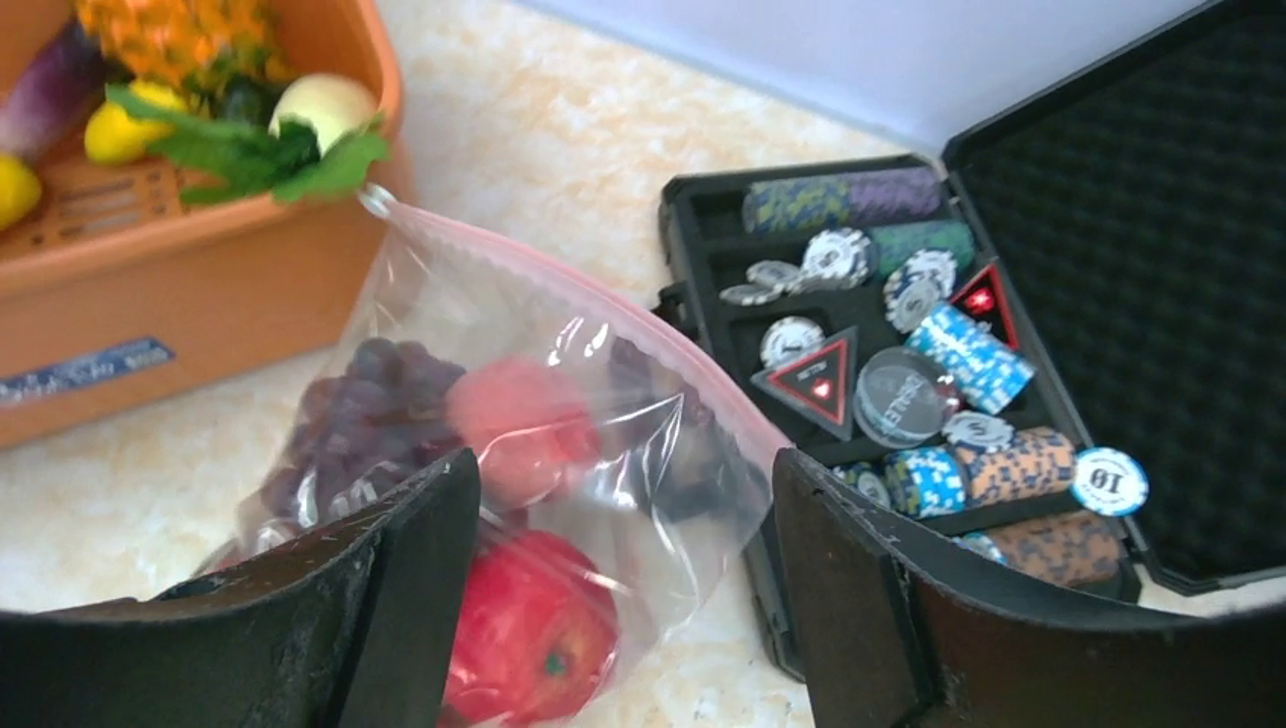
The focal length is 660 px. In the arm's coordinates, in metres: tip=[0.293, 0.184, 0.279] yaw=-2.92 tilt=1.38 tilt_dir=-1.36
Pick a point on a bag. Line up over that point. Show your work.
Bag: at (569, 613)
Where the gripper would land: (604, 625)
Error right in the picture ≈ -0.016 m
Error up in the picture ≈ -0.015 m
Picture right, in the arm's axes = (cos(yaw), sin(yaw)) = (cos(-2.92), sin(-2.92)) = (-0.976, -0.220)
Picture up, in the arm's axes = (-sin(yaw), cos(yaw)) = (0.220, -0.976)
Move = error right × picture right + error up × picture up = -0.016 × (-0.976, -0.220) + (-0.015) × (0.220, -0.976) = (0.012, 0.018) m
Target = tip + move = (0.293, 0.184) + (0.012, 0.018) = (0.305, 0.202) m
Distance to move = √(0.012² + 0.018²) = 0.022 m
Lined up before the move (within 0.02 m)? 0.022 ≥ 0.02, so no
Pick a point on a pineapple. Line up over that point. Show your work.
Pineapple: at (190, 44)
Where the gripper would land: (604, 625)
Error right in the picture ≈ -0.238 m
Error up in the picture ≈ 0.275 m
Picture right, in the arm's axes = (cos(yaw), sin(yaw)) = (cos(-2.92), sin(-2.92)) = (-0.976, -0.220)
Picture up, in the arm's axes = (-sin(yaw), cos(yaw)) = (0.220, -0.976)
Move = error right × picture right + error up × picture up = -0.238 × (-0.976, -0.220) + 0.275 × (0.220, -0.976) = (0.293, -0.216) m
Target = tip + move = (0.293, 0.184) + (0.293, -0.216) = (0.586, -0.032) m
Distance to move = √(0.293² + (-0.216)²) = 0.364 m
Lined up before the move (within 0.02 m)? 0.364 ≥ 0.02, so no
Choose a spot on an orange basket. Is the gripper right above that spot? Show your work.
Orange basket: at (163, 296)
Where the gripper would land: (604, 625)
Error right in the picture ≈ -0.223 m
Error up in the picture ≈ 0.132 m
Picture right, in the arm's axes = (cos(yaw), sin(yaw)) = (cos(-2.92), sin(-2.92)) = (-0.976, -0.220)
Picture up, in the arm's axes = (-sin(yaw), cos(yaw)) = (0.220, -0.976)
Move = error right × picture right + error up × picture up = -0.223 × (-0.976, -0.220) + 0.132 × (0.220, -0.976) = (0.247, -0.080) m
Target = tip + move = (0.293, 0.184) + (0.247, -0.080) = (0.540, 0.104) m
Distance to move = √(0.247² + (-0.080)²) = 0.260 m
Lined up (within 0.02 m)? 0.260 ≥ 0.02, so no
